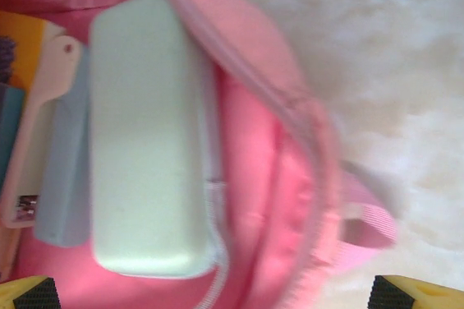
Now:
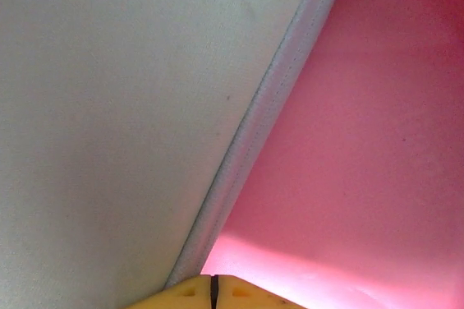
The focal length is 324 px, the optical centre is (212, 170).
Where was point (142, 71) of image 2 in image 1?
[115, 129]
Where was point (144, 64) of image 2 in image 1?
[116, 126]
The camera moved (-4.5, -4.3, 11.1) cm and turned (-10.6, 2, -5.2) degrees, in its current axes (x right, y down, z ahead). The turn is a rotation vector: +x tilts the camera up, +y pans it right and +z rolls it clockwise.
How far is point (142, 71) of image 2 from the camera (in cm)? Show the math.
Match in image 1: (115, 129)
Lens distortion: small
Corrected for the turn = (115, 129) rotated by (10.6, -2, 5.2) degrees = (105, 55)
Disparity in x = 105 − 142 = -37 px
Pixels from centre = 105 − 212 = -107 px
Depth = (focal length × move right − pixels from centre × move ahead) / disparity = (324 × (-4.5) − (-107) × 11.1) / (-37) = (-1458 − (-1187.7)) / (-37) = -270.3 / (-37) = 7.3 cm
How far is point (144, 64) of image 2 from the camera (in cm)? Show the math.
Match in image 1: (116, 126)
Lens distortion: small
Corrected for the turn = (116, 126) rotated by (10.6, -2, 5.2) degrees = (106, 52)
Disparity in x = 106 − 144 = -38 px
Pixels from centre = 106 − 212 = -106 px
Depth = (focal length × move right − pixels from centre × move ahead) / disparity = (324 × (-4.5) − (-106) × 11.1) / (-38) = (-1458 − (-1176.6)) / (-38) = -281.4 / (-38) = 7.4 cm
